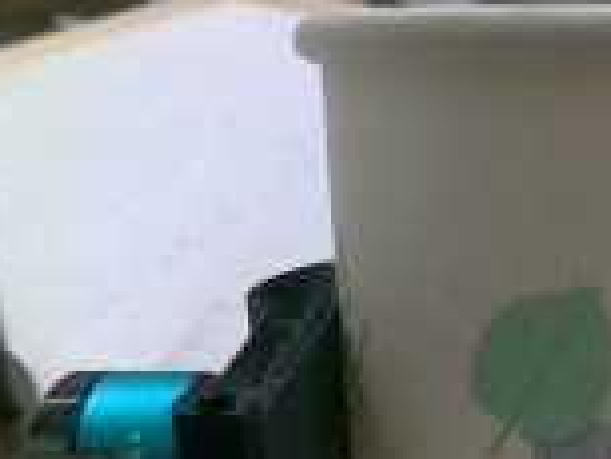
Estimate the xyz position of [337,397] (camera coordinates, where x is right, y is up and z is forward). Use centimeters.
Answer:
(0.3, -1.7, 8.8)

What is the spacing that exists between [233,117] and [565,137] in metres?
0.429

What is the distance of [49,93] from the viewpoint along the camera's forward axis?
0.506 m

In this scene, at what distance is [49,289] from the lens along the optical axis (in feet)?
1.118

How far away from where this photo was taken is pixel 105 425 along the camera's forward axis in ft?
0.261

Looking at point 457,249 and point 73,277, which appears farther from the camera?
point 73,277

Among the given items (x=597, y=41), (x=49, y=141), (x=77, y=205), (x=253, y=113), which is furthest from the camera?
(x=253, y=113)

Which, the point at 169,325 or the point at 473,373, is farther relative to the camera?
the point at 169,325

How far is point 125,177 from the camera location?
1.381 ft

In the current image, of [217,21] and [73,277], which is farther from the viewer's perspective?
[217,21]

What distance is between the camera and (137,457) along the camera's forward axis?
0.079 meters

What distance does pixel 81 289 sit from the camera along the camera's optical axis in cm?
34.1

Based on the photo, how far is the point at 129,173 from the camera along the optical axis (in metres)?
0.426

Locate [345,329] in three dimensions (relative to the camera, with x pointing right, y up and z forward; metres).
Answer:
(0.004, -0.010, 0.086)

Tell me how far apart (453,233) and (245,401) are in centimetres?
2.2

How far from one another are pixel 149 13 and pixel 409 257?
0.622 metres

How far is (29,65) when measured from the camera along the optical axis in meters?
0.540

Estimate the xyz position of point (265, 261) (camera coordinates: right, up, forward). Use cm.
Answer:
(-1.4, -1.3, 35.6)

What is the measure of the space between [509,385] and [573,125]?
22mm

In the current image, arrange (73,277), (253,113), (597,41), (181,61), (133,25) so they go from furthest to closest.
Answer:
(133,25) → (181,61) → (253,113) → (73,277) → (597,41)

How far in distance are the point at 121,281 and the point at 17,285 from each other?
0.115ft

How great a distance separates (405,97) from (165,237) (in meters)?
0.310

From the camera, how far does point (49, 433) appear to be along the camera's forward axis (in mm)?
80
